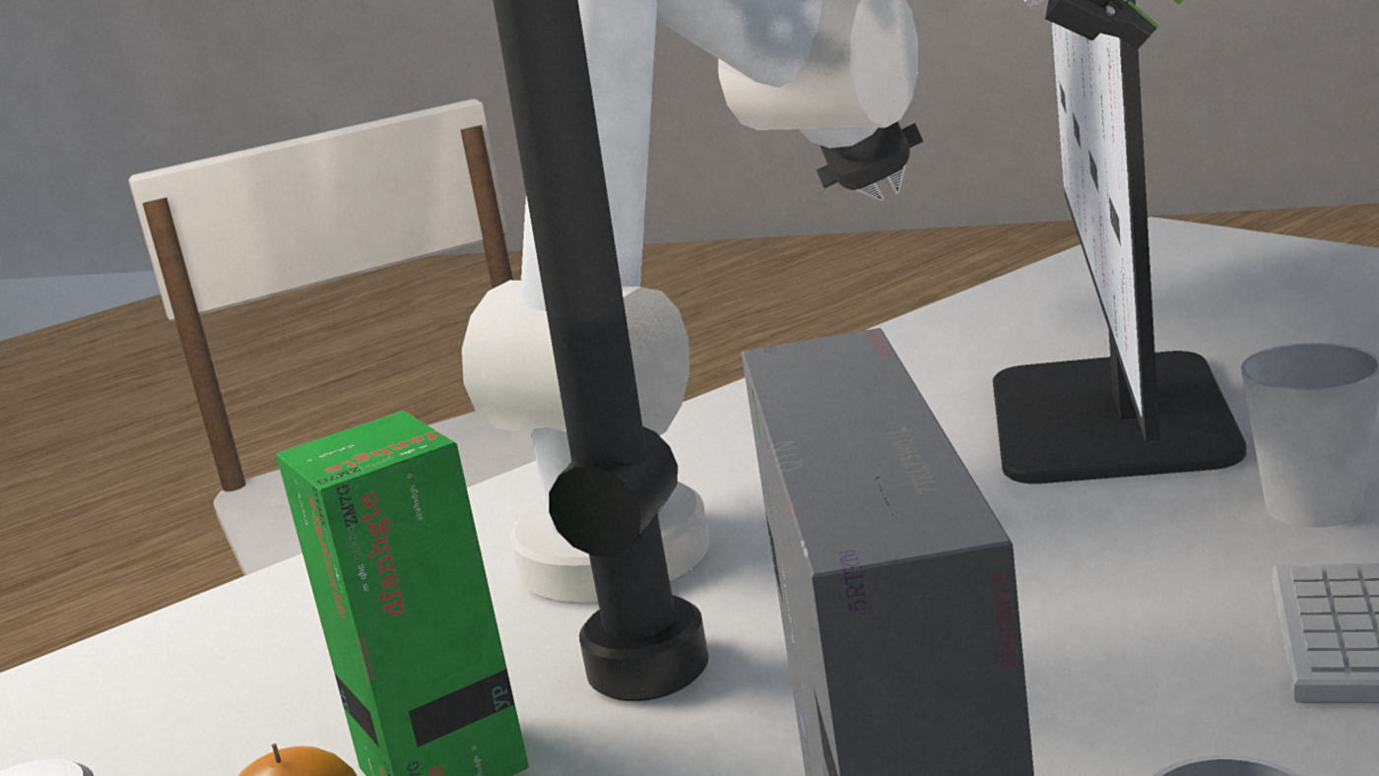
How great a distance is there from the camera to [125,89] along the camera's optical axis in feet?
16.22

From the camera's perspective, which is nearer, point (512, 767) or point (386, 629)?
point (386, 629)

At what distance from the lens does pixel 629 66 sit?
3.320 feet

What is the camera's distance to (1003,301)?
1.50 m

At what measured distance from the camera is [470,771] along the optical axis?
33.45 inches

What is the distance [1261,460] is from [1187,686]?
0.21m

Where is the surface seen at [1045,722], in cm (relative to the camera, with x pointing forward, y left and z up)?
(83.4, -19.0, -17.9)

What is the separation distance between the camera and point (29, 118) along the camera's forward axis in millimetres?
5122

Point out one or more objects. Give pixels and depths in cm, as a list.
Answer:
- monitor [1084,396]: 122.0 cm
- box [404,600]: 80.6 cm

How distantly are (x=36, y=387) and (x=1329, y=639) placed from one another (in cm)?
386.0

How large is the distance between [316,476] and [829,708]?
16.80 inches

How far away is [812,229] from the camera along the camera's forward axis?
170.24 inches

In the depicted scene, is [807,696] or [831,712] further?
[807,696]

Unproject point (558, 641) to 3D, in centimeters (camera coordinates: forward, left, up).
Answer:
(100.2, 8.4, -16.3)

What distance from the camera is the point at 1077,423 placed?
3.848ft

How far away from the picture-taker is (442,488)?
80.4 cm

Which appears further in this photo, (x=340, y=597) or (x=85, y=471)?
(x=85, y=471)

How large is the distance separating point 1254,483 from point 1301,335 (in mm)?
290
